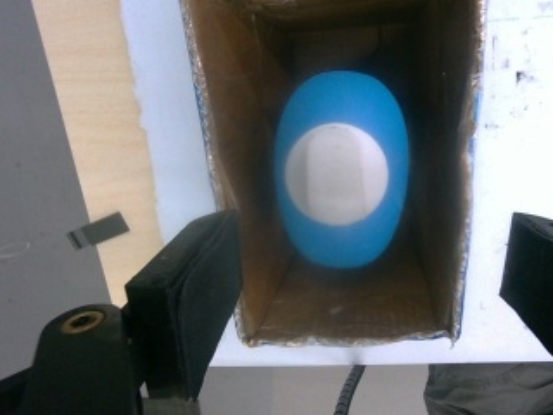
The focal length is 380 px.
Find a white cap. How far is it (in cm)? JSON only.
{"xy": [339, 173], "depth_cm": 10.9}
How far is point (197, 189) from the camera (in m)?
0.324
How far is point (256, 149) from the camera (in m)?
0.189
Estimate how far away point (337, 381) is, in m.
1.112
